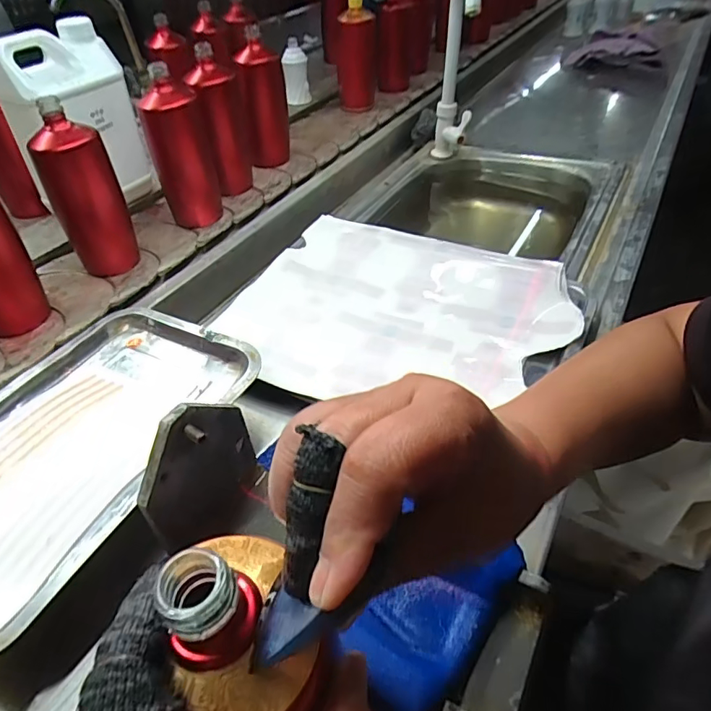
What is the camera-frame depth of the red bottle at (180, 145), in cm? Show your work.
Opposite edges: (156, 61), (199, 228)
Physical size across the line of sight ≈ 24.7 cm
Size in pixels = sqrt((199 - 156)^2 + (228 - 61)^2) = 172 px
Focal length ≈ 510 px
Distance = focal length * physical size / size in pixels = 510 * 24.7 / 172 = 73.2 cm
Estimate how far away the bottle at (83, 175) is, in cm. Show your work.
Opposite edges: (45, 97), (117, 275)
Physical size across the line of sight ≈ 24.3 cm
Size in pixels = sqrt((117 - 45)^2 + (275 - 97)^2) = 192 px
Distance = focal length * physical size / size in pixels = 510 * 24.3 / 192 = 64.5 cm
